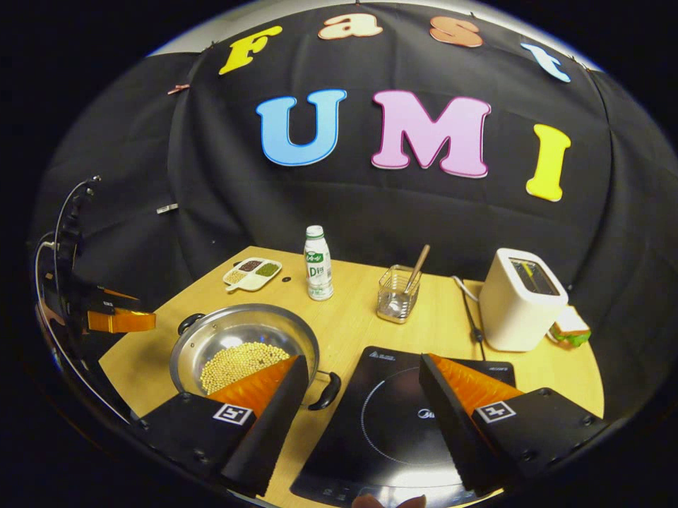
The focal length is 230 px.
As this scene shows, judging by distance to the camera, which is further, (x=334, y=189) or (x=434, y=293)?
(x=334, y=189)

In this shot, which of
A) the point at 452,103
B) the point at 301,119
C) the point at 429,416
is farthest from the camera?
the point at 301,119

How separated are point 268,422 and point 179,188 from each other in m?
1.112

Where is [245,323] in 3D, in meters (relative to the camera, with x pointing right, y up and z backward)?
(-0.192, -0.156, -0.415)

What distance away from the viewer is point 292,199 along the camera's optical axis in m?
0.830

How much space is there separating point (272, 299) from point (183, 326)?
10.14 inches

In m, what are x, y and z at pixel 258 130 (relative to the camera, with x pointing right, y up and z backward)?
(-0.318, 0.523, -0.705)

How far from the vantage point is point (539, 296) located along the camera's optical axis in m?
0.273

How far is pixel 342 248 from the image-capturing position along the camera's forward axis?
867 millimetres

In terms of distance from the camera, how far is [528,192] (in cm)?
53.9

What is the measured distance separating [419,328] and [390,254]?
399 millimetres

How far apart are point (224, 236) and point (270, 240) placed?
0.752ft

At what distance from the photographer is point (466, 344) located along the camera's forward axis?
0.390m

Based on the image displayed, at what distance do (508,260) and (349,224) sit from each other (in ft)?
1.794

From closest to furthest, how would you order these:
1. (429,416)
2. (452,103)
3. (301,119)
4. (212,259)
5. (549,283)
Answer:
(429,416), (549,283), (452,103), (301,119), (212,259)

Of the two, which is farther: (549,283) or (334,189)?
(334,189)

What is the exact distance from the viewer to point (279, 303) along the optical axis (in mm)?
567

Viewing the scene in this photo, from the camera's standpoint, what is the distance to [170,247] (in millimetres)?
907

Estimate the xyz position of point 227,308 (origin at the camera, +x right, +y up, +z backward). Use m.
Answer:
(-0.226, -0.120, -0.405)

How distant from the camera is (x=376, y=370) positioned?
316 mm

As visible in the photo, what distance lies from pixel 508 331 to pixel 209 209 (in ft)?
3.659

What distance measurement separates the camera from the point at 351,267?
748 millimetres
